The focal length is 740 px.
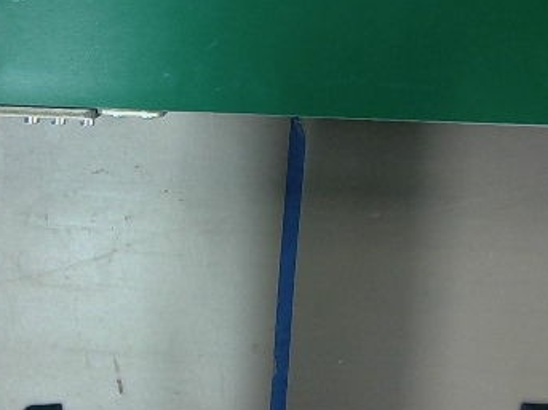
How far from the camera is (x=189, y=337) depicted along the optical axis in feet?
1.556

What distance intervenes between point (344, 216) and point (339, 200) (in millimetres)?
11

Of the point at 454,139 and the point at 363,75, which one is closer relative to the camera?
the point at 363,75

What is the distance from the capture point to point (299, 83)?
0.368 m

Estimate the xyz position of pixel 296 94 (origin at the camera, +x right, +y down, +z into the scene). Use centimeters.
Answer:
(1.1, -5.5, 36.9)

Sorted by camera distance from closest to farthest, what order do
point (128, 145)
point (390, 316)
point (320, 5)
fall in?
point (320, 5) < point (128, 145) < point (390, 316)

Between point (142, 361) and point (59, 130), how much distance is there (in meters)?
0.156

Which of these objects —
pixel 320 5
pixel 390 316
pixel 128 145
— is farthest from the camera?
pixel 390 316

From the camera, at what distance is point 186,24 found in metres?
0.359

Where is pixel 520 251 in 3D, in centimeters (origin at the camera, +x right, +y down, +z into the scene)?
(15.2, 2.8, 47.0)

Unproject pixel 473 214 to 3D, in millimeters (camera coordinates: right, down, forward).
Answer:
(122, 6, 463)

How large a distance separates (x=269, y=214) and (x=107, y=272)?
10.7 centimetres

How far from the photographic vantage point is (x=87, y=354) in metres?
0.474

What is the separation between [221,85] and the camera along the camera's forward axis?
36.6cm

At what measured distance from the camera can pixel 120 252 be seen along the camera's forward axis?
0.459 m

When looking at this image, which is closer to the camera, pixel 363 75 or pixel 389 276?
pixel 363 75

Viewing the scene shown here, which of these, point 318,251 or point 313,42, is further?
point 318,251

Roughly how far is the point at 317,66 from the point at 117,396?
0.837 ft

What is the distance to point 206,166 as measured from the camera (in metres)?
0.448

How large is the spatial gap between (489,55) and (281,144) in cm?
13.4

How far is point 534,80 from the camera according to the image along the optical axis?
374 millimetres

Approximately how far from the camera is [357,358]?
482mm

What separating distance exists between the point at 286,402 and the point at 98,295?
0.456 feet
